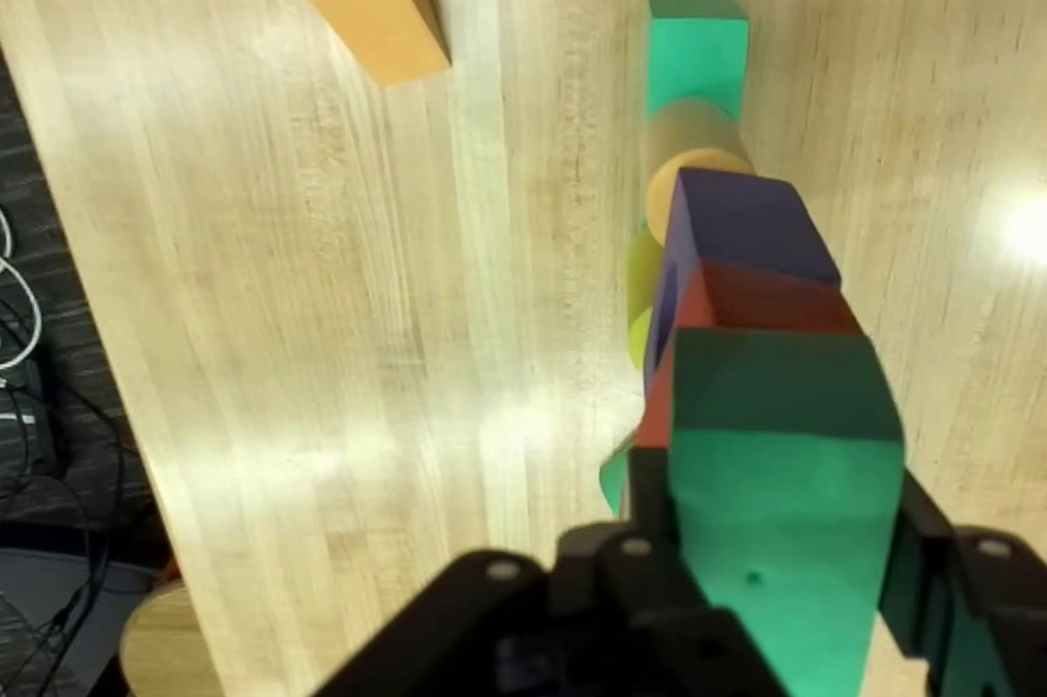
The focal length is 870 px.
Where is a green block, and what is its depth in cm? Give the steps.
Pixel: (696, 39)
Opposite edges: (647, 54), (746, 56)
Apparent size = √((746 - 647)² + (56 - 54)²) = 99 px
True size ≈ 3.7 cm
Distance = focal length × true size / apparent size = 870 × 3.7 / 99 = 32.5 cm
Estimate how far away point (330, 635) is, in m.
0.60
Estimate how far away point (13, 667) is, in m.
1.85
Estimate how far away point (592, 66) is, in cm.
40.7
